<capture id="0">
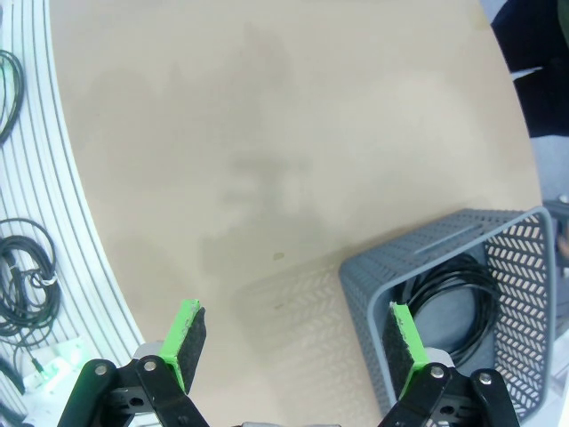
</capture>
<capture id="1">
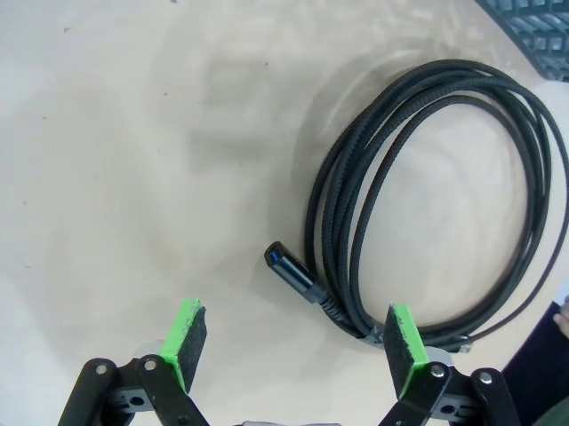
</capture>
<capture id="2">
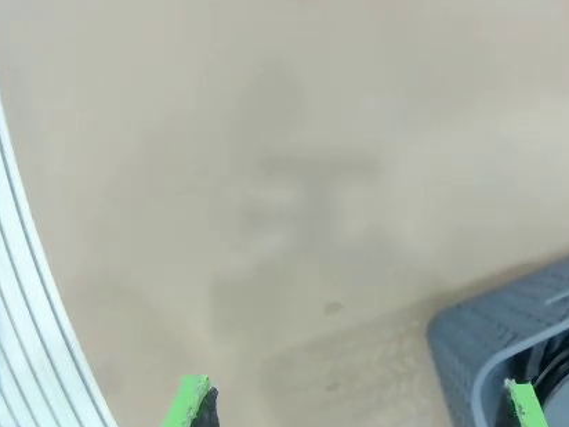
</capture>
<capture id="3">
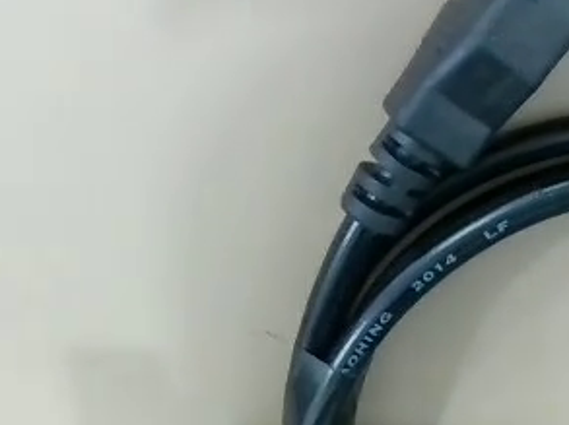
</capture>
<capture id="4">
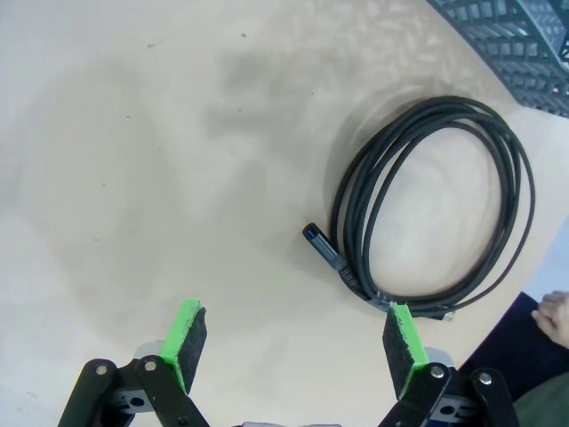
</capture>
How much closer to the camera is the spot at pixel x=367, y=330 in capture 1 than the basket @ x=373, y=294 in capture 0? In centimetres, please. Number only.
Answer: 7
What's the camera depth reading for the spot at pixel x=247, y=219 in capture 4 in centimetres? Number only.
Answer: 20
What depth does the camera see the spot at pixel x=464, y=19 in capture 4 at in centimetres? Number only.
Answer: 16
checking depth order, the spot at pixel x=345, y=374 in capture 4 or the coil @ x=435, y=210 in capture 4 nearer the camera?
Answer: coil @ x=435, y=210 in capture 4
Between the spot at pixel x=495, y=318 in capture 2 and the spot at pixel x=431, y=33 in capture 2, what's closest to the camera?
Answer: spot at pixel x=495, y=318 in capture 2
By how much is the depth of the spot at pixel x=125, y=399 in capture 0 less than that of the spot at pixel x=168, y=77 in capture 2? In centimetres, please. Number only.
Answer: 26
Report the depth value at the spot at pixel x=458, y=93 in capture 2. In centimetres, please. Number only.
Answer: 34
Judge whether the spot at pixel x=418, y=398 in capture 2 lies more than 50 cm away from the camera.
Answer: No
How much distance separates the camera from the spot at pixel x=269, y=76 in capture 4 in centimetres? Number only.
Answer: 17
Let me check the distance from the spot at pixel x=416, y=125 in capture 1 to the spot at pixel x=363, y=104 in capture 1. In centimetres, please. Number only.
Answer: 3
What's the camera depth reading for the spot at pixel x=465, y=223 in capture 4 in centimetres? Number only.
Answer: 23
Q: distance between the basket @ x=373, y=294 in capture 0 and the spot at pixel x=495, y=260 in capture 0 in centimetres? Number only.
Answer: 24
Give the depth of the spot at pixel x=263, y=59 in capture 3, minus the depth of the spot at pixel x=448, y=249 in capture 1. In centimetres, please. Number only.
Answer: -5
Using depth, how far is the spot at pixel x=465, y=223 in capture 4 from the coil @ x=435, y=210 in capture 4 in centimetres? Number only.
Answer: 3
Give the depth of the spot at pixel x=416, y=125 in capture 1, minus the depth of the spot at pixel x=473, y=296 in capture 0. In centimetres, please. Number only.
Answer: -24
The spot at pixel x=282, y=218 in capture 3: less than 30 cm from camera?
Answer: Yes
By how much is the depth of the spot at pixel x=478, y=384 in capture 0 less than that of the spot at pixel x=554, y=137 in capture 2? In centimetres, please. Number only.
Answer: 26
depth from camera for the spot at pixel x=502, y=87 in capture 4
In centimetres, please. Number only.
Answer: 20
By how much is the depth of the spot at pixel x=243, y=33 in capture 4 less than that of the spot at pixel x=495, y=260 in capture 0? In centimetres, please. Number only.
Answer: 20
